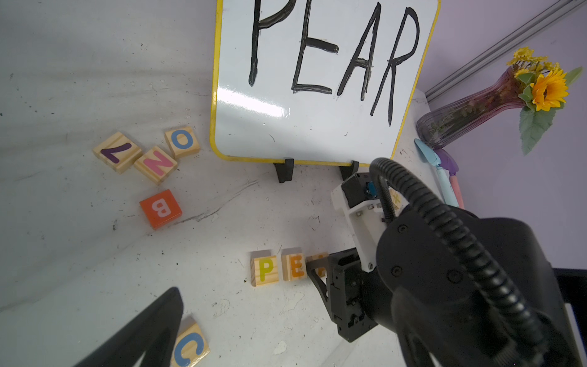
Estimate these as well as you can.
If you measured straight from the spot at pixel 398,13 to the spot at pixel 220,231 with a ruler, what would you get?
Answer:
39 cm
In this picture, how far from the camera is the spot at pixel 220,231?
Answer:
25 cm
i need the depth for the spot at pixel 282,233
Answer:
30 cm
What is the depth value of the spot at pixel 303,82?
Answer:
28 cm
